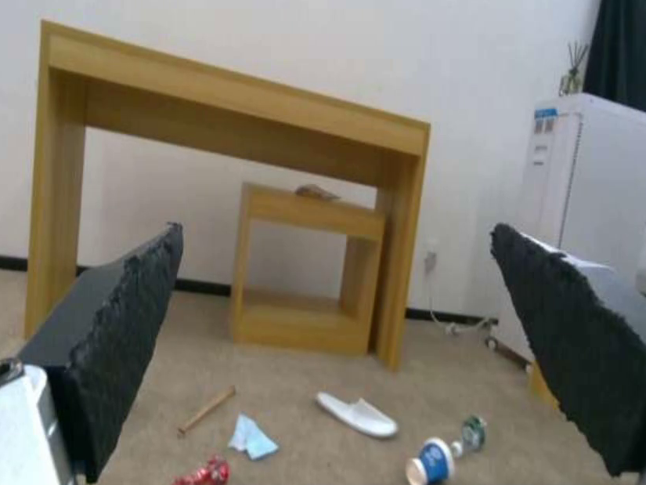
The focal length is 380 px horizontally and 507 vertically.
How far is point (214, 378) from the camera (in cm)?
123.7
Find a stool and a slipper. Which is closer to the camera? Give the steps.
Stool: pixel (265, 317), depth ≈ 154.6 cm
Slipper: pixel (362, 415), depth ≈ 114.8 cm
Comparison: 114.8 < 154.6
Closer to the camera: slipper
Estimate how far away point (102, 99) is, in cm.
146.1
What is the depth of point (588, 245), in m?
1.742
